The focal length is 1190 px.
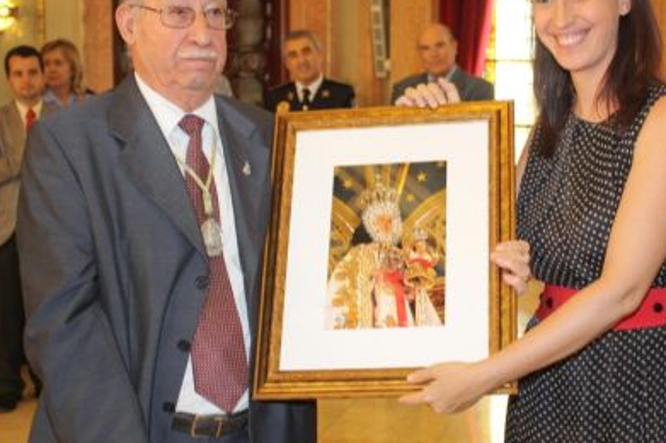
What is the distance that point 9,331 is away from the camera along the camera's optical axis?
21.2 ft

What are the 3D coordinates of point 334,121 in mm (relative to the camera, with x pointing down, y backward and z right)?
(-186, -2217, 3)

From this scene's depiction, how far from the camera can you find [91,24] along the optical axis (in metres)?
10.9

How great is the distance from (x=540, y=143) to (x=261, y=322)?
2.12 ft

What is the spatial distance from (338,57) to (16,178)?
230 inches

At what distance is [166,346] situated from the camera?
2.07 meters

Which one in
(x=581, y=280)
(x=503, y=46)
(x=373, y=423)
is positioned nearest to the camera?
(x=581, y=280)

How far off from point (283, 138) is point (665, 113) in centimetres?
70

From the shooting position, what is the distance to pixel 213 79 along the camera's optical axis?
2168 millimetres

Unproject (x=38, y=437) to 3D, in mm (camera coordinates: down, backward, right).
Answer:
(387, -2184, -528)

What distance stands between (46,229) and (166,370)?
1.03ft

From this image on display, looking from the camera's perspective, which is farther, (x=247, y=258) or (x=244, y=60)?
(x=244, y=60)

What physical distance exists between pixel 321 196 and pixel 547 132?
1.51 feet

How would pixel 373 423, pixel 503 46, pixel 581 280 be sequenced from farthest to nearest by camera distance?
1. pixel 503 46
2. pixel 373 423
3. pixel 581 280

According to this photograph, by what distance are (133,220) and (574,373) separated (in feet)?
2.73

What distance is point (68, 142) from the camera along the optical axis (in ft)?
6.88

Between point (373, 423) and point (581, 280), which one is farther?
point (373, 423)

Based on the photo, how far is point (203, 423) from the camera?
210cm

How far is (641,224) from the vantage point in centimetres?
193

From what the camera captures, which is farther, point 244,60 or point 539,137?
point 244,60

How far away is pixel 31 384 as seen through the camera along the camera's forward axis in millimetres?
6942

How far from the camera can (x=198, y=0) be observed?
2.13 metres

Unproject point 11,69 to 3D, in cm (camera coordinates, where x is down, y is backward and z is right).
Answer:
(-82, -652, -173)
